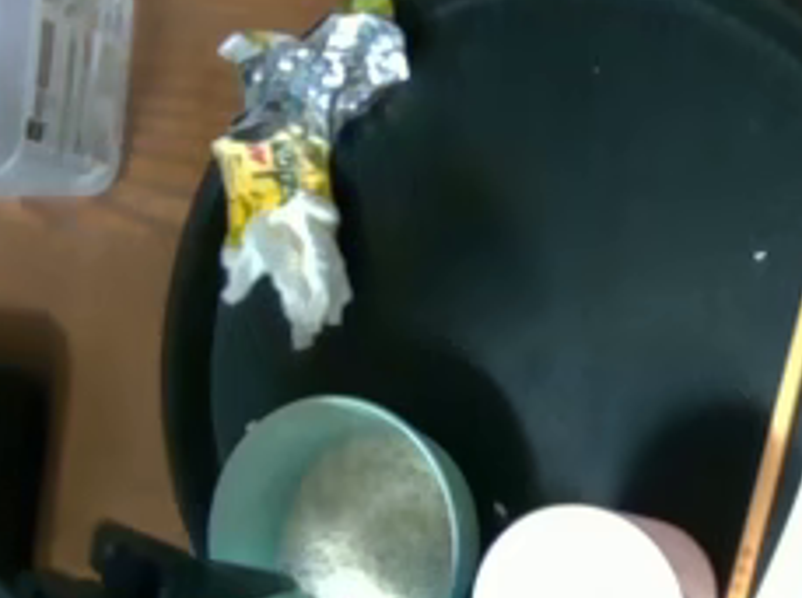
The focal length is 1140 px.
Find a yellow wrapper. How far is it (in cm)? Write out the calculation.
Pixel: (281, 166)
Opposite edges: (226, 189), (327, 177)
Span in pixels = √((327 - 226)² + (189 - 177)²) = 102 px
Actual span ≈ 4.8 cm
Distance from the camera = focal length × actual span / span in pixels = 1140 × 4.8 / 102 = 53.6 cm
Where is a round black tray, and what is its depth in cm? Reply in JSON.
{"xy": [586, 173], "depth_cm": 47.8}
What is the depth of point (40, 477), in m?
0.588
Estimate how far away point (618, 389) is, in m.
0.472
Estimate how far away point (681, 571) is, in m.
0.412
